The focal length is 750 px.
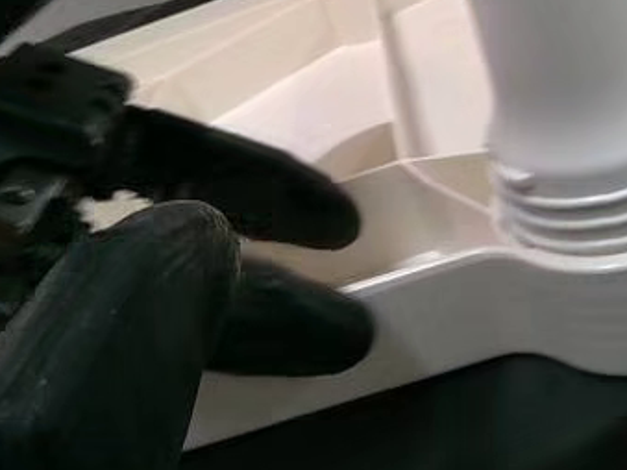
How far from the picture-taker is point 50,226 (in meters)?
0.161

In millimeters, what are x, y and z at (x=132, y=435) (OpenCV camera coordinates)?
(-16, 18, 73)

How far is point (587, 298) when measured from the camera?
178mm

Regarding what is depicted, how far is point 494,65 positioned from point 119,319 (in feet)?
0.377

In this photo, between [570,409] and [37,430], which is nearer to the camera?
[37,430]

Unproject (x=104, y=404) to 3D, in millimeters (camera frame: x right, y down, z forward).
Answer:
(-18, 14, 69)

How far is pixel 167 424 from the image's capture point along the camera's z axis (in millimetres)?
79

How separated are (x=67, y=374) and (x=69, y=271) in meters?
0.017

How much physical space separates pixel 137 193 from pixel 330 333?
68 millimetres

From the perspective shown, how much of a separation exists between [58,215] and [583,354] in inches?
5.15

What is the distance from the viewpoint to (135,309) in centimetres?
7.5

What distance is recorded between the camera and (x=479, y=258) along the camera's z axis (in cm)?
18.7

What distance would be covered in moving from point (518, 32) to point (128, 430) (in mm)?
113

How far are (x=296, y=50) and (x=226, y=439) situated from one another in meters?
0.240

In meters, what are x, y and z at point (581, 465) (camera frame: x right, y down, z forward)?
(0.065, 0.055, 0.184)

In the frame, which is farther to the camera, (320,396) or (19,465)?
(320,396)

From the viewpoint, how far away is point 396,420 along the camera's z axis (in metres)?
0.212

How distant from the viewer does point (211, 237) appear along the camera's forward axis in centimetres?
9.5

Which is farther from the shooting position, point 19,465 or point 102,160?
point 102,160

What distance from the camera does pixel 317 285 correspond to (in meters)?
0.184

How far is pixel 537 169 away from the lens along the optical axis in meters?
0.166
